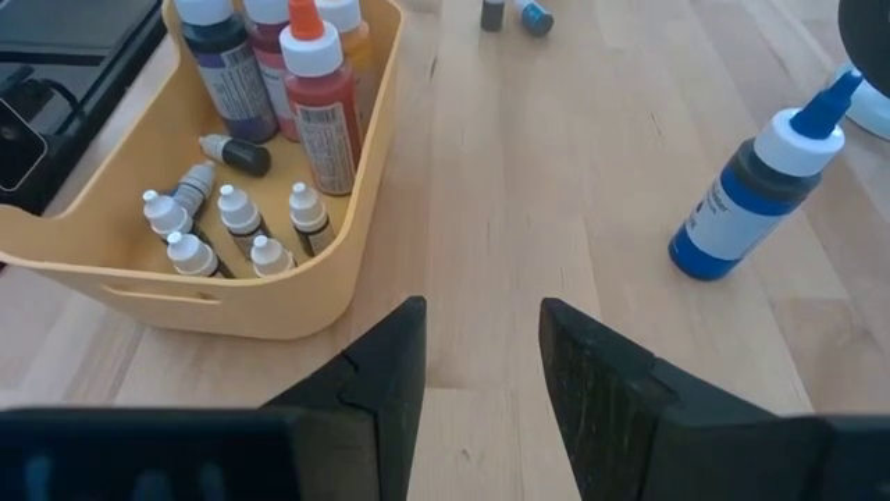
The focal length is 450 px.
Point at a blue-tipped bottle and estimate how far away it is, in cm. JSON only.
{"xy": [771, 174], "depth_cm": 18.8}
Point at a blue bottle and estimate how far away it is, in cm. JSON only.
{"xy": [214, 32], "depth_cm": 23.8}
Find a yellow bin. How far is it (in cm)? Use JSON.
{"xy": [93, 248], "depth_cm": 20.9}
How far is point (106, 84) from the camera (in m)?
0.327
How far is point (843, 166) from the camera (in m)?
0.301
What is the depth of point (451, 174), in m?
0.288
